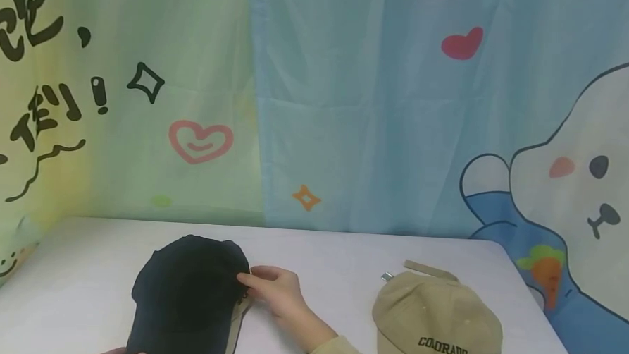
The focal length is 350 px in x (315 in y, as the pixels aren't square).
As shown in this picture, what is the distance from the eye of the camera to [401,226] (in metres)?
0.780

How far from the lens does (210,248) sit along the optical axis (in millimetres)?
586

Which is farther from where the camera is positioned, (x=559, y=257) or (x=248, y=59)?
(x=559, y=257)

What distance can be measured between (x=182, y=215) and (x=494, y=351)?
655mm

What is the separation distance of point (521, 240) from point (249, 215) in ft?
1.795

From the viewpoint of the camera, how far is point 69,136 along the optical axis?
60.1 centimetres

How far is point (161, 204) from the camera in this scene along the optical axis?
753 mm

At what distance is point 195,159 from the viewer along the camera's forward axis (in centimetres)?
68.0

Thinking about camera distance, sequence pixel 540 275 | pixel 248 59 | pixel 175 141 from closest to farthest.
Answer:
pixel 248 59 < pixel 175 141 < pixel 540 275

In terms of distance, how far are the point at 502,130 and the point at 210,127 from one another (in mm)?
514

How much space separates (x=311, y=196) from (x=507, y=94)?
0.386m

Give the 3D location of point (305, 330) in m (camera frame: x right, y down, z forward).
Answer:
(-0.012, 0.233, 0.463)

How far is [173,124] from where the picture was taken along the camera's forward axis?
62.6 cm

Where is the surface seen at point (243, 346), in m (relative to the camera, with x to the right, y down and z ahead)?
(-0.113, 0.303, 0.534)

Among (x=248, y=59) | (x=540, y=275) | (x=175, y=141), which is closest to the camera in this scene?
(x=248, y=59)

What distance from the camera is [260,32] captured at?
535 mm

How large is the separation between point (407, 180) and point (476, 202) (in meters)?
0.172

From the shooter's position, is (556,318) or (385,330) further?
(556,318)

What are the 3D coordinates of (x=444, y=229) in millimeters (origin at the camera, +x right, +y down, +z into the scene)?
(285, 132, 797)

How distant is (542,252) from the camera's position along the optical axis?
0.702 m

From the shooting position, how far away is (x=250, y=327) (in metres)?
0.565

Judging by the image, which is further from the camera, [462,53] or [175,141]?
[175,141]

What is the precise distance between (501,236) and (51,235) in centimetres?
95.5
